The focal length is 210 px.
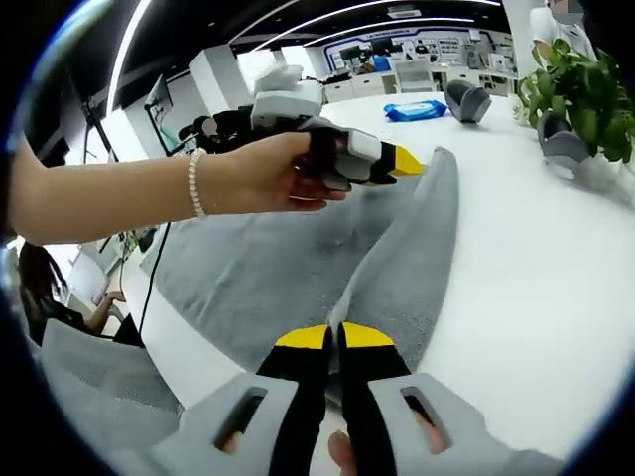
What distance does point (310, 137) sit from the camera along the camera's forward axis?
0.557ft

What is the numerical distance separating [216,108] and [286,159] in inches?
185.68

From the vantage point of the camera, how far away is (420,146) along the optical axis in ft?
1.161

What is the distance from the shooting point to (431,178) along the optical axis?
0.249 m

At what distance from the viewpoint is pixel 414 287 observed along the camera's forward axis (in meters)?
0.167

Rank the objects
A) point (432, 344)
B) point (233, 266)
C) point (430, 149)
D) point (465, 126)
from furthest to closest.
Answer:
point (465, 126)
point (430, 149)
point (233, 266)
point (432, 344)

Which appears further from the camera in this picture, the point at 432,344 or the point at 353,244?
the point at 353,244

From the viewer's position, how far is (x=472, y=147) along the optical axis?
1.002 feet

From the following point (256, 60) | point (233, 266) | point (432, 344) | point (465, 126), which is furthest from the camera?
point (256, 60)

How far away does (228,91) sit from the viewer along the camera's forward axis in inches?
131.77

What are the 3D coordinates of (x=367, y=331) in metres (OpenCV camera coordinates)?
(0.019, 0.051, 0.096)

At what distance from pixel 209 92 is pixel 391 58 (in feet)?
11.739

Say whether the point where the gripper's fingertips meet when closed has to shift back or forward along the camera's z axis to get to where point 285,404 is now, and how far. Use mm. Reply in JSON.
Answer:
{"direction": "back", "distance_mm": 80}

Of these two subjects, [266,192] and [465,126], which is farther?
[465,126]

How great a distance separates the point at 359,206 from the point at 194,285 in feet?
0.869

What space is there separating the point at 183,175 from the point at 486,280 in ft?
0.891

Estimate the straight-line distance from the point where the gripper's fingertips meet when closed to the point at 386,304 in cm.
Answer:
4.8

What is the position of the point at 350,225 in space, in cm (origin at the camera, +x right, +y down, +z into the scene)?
(2.6, -0.7, 25.1)

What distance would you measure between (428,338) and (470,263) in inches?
3.36

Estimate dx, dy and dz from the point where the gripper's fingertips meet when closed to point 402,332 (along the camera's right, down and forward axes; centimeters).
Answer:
(4.6, 2.4, 1.5)

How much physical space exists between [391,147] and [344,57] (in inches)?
248.30

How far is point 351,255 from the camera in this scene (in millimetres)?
218

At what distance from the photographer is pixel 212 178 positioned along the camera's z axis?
137 millimetres

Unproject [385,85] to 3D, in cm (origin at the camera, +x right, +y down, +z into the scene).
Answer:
(70.7, -182.8, 211.1)

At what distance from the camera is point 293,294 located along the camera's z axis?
0.204 metres

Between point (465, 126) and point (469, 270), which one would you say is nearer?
point (469, 270)

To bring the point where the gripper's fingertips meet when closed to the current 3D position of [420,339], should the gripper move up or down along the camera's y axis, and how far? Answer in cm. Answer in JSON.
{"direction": "down", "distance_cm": 2.8}
